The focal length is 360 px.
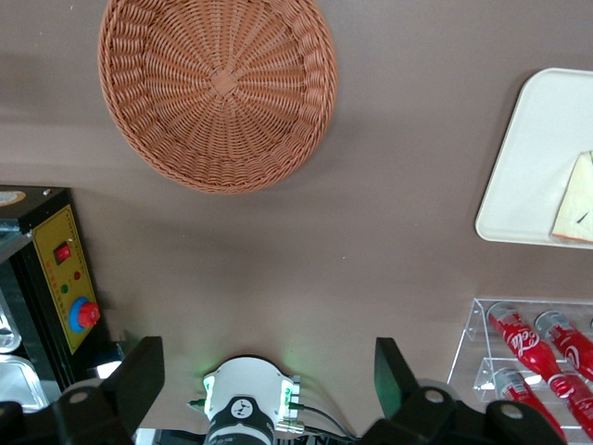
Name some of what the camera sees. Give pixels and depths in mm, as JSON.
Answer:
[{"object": "tray", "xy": [528, 157], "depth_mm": 541}, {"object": "pale wedge", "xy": [576, 199], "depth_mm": 571}]

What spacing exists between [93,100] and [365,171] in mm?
410

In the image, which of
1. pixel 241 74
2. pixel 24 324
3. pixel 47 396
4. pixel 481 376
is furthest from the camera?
pixel 481 376

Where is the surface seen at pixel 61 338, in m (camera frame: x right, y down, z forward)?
(-0.371, 0.174, 0.557)

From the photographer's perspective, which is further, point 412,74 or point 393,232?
point 393,232

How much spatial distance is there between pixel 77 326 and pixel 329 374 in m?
0.485

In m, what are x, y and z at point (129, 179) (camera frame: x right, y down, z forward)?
(-0.267, -0.075, 0.563)

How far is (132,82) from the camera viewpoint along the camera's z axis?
470 mm

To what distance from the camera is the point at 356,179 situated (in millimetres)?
561

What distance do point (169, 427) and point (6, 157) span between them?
0.670 metres

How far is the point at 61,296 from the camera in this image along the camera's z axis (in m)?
0.550

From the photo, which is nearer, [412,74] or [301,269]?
[412,74]

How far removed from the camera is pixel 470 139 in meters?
0.530

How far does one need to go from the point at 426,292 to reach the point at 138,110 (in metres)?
0.558

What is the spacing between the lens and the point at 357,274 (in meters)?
0.643

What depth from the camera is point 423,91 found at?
0.500 m

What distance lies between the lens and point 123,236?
0.610 m

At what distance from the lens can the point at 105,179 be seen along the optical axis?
56.3 cm
